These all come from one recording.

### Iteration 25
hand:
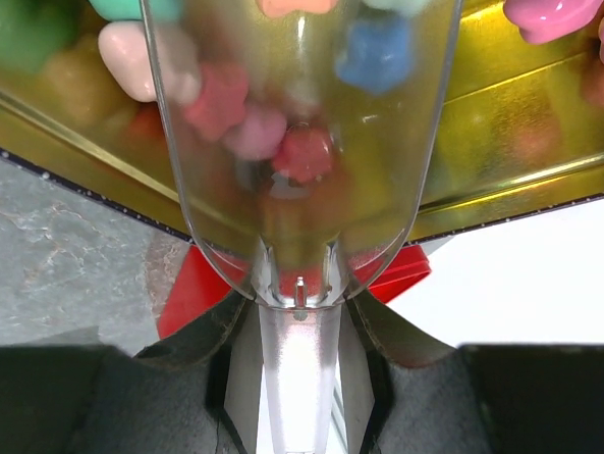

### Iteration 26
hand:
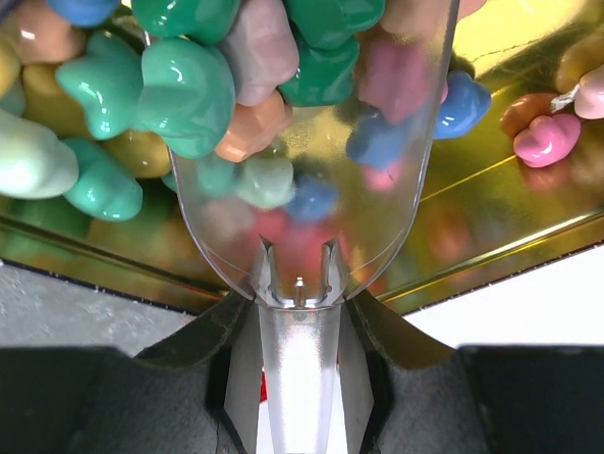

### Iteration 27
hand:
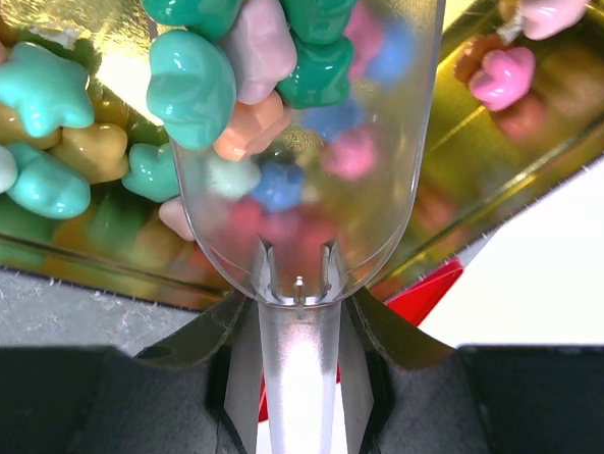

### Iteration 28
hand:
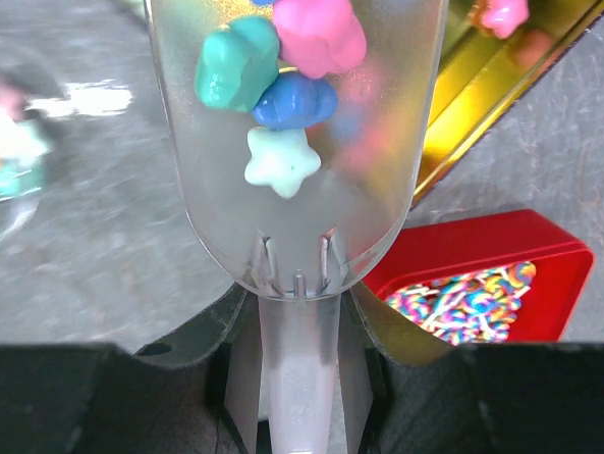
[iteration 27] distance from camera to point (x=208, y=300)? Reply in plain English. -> Around 15.0 centimetres.

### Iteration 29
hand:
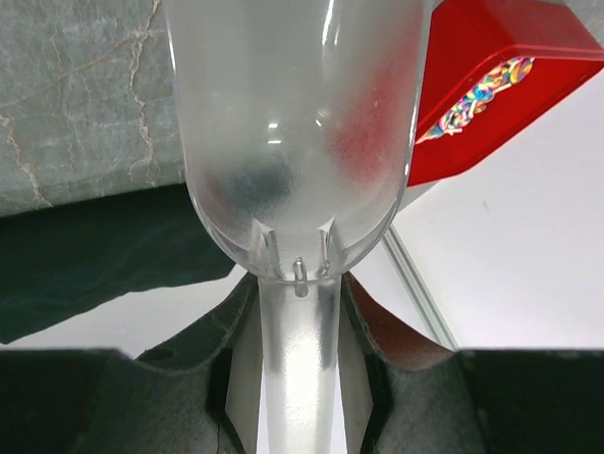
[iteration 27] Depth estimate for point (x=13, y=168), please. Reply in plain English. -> 10.2 centimetres from the camera.
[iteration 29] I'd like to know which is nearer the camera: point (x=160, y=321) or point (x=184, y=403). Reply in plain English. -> Point (x=184, y=403), it seems.
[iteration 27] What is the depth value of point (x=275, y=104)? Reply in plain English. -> Maybe 8.6 centimetres.
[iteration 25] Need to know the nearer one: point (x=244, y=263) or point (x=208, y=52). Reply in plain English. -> That would be point (x=208, y=52).
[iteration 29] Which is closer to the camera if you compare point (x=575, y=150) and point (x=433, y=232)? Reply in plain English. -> Point (x=575, y=150) is the nearer one.
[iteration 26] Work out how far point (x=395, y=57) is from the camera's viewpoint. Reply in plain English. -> 8.2 centimetres, roughly.
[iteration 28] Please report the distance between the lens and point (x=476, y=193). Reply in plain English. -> 31.5 centimetres.
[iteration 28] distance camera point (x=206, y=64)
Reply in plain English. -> It's 7.3 centimetres away.
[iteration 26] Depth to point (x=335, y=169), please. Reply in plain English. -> Roughly 9.2 centimetres from the viewpoint.
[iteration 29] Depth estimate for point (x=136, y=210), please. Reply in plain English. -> Its depth is about 31.4 centimetres.
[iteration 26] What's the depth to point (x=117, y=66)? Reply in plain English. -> It's 9.0 centimetres away.
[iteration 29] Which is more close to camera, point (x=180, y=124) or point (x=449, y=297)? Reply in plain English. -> That would be point (x=180, y=124).
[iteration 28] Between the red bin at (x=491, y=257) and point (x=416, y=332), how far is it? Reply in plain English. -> Straight line: 22.4 centimetres.
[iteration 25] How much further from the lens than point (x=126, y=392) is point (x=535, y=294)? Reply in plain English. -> I'd say 41.6 centimetres.
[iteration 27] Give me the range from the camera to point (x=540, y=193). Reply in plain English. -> Its depth is about 14.1 centimetres.
